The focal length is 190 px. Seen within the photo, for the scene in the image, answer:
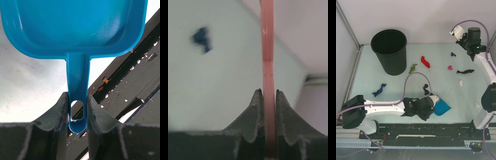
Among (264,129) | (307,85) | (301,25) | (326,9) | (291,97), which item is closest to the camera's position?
(264,129)

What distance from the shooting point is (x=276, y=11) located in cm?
42.1

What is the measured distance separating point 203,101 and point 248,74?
0.12 m

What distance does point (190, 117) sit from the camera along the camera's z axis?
1.254 feet

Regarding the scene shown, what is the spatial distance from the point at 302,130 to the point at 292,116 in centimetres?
1.7

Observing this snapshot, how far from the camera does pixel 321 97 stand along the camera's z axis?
541mm

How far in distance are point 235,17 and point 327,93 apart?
1.081ft

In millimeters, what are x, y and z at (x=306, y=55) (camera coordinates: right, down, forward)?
(166, -68, 520)

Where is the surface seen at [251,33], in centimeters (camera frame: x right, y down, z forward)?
(1.1, -11.2, 46.4)

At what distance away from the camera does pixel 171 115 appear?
365 mm

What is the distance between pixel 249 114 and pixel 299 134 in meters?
0.03

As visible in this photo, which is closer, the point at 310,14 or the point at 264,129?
the point at 264,129

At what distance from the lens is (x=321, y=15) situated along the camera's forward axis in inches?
14.54

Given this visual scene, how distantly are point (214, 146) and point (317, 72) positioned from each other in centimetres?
58.3

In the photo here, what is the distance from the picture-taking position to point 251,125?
8.5 centimetres

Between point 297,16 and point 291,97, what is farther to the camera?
point 291,97

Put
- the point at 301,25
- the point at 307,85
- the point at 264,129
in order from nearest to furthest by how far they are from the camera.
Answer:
the point at 264,129
the point at 301,25
the point at 307,85

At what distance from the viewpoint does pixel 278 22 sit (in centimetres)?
45.0

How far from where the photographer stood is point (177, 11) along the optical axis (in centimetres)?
37.4

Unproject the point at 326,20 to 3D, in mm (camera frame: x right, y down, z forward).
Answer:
(162, -123, 373)

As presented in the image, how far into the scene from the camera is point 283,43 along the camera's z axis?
1.698 ft

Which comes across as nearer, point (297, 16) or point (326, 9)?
point (326, 9)

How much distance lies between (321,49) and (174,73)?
0.34 meters
